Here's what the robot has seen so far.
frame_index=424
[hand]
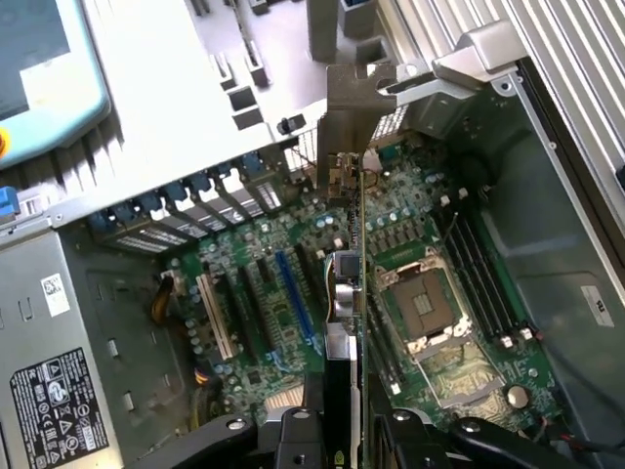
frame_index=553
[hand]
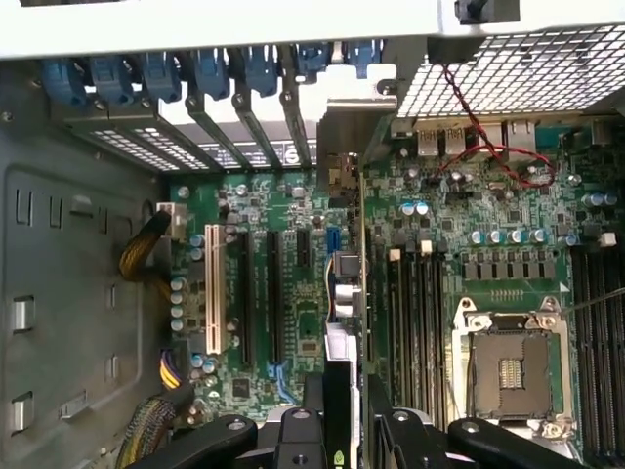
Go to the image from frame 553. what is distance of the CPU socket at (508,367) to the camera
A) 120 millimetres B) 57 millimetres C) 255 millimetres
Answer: C
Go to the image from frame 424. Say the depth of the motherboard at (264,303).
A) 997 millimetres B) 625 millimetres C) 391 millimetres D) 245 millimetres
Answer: C
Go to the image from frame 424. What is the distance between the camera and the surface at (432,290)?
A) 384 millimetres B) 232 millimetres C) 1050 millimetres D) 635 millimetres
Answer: A
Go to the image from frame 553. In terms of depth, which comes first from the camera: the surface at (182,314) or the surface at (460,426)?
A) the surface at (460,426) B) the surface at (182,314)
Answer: A
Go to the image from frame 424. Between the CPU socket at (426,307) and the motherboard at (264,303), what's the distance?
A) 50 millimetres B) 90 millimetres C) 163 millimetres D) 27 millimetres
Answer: C
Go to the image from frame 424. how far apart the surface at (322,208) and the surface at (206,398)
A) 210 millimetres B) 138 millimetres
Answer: A
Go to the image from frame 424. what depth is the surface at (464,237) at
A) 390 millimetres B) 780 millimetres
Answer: A
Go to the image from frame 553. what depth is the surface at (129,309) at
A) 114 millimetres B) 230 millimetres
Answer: B
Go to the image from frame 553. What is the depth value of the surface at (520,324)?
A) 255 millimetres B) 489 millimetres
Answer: A
